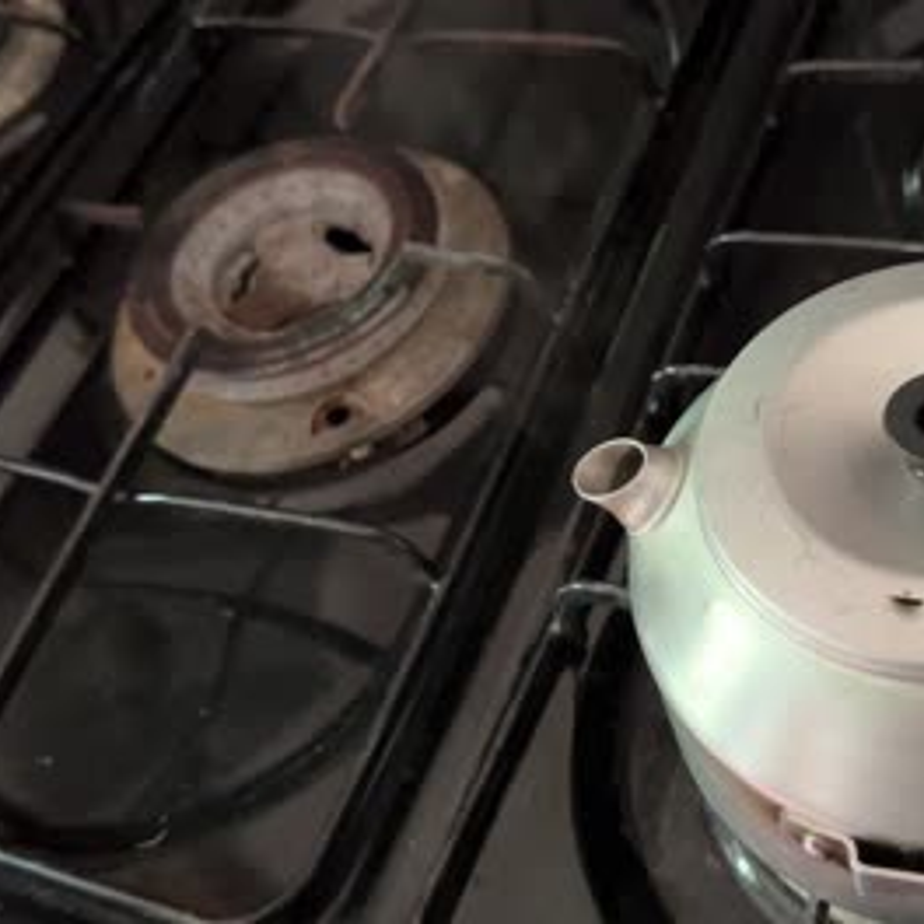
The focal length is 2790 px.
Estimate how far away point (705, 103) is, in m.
0.949
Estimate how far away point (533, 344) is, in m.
0.900
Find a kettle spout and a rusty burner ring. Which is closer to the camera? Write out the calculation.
Kettle spout: at (628, 481), depth ≈ 71.3 cm
Rusty burner ring: at (309, 302), depth ≈ 92.1 cm
Compare the depths: 71.3 < 92.1
Closer: kettle spout
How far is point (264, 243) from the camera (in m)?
0.945
